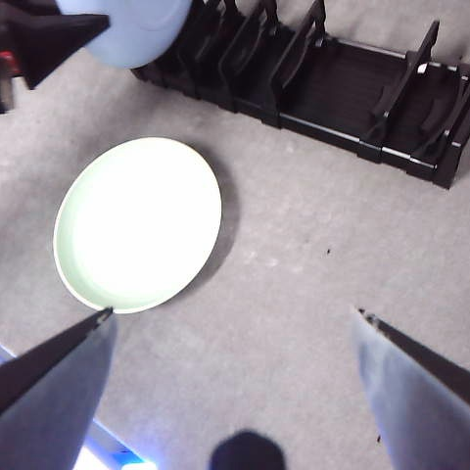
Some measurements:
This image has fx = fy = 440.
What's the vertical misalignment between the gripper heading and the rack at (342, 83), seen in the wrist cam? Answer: You need 2.0 in up.
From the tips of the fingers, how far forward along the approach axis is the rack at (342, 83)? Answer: 14.9 in.
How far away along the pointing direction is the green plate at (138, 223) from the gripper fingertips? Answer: 14.0 in from the fingertips.
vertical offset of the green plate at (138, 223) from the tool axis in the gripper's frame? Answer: It's 3.9 in down in the gripper's frame.
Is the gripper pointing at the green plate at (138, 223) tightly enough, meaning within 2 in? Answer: nope
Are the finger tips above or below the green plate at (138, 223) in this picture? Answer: In the picture, the finger tips are below the green plate at (138, 223).
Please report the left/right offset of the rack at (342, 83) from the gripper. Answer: 4.2 in right.
